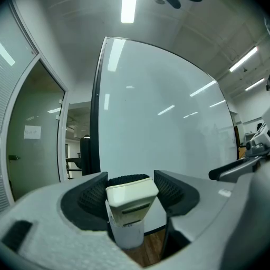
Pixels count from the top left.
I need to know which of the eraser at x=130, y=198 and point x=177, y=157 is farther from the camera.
Point x=177, y=157.
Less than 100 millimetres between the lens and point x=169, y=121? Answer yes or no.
No.
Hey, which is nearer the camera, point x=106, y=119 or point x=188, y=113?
Point x=106, y=119.
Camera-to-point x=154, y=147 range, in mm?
211 millimetres.
